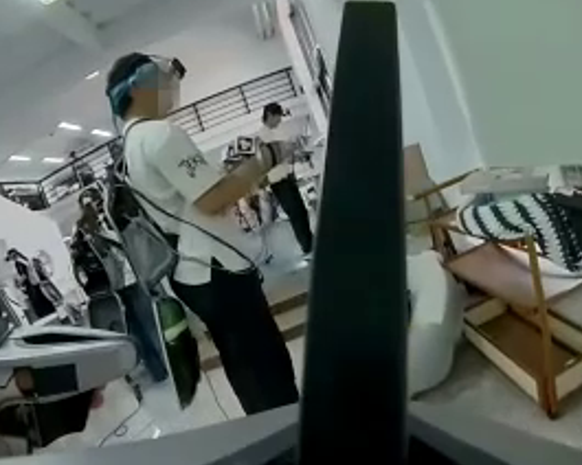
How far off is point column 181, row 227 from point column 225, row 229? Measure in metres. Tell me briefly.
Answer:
The distance of point column 225, row 229 from point column 181, row 227 is about 0.149m.
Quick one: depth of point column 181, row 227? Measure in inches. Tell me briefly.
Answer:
The depth of point column 181, row 227 is 45.3in.
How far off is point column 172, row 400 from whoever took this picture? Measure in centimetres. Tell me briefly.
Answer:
Along the camera's viewing axis, point column 172, row 400 is 220.1cm out.
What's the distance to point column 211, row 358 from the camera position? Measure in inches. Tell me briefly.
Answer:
In this image, the depth of point column 211, row 358 is roughly 96.8in.
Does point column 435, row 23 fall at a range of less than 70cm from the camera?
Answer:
nope
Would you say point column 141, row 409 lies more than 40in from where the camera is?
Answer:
yep
